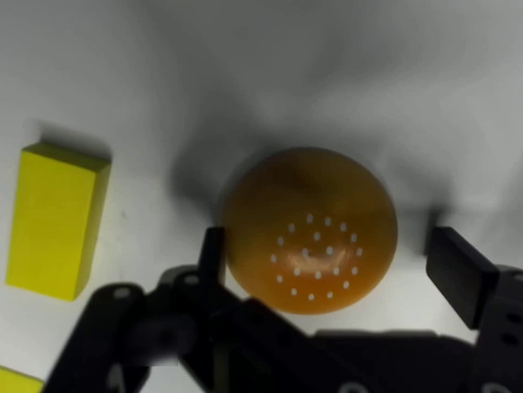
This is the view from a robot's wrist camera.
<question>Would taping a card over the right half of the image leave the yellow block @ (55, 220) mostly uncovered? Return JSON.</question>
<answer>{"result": "yes"}</answer>
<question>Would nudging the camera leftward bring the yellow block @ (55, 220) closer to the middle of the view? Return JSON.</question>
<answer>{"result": "yes"}</answer>
